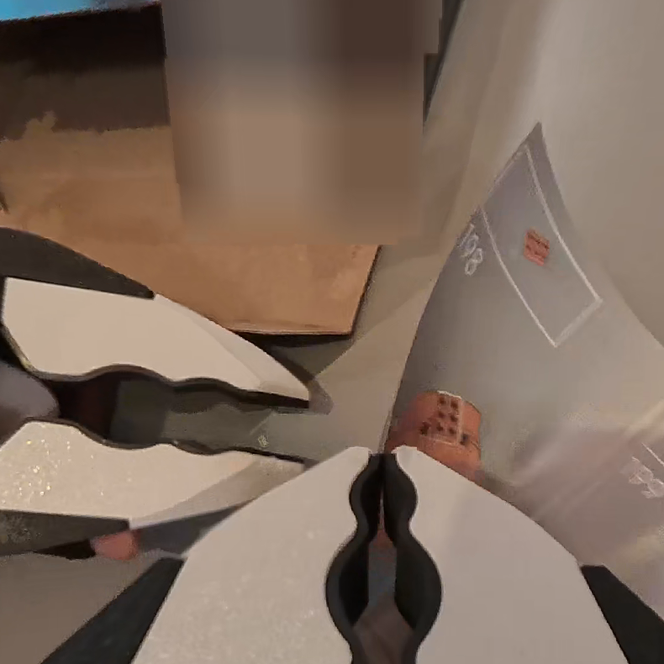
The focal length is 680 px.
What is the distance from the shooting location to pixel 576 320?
217 mm

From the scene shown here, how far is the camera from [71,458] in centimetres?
19.9

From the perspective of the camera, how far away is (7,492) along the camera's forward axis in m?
0.194

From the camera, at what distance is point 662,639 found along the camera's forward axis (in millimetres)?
75

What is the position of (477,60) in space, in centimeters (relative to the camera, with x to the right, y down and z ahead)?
(6.1, -10.2, 30.4)

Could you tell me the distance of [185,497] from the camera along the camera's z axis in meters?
0.200

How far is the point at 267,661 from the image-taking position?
7.3 cm

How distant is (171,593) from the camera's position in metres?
0.085

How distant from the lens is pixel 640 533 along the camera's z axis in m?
0.177

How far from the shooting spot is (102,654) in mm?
75
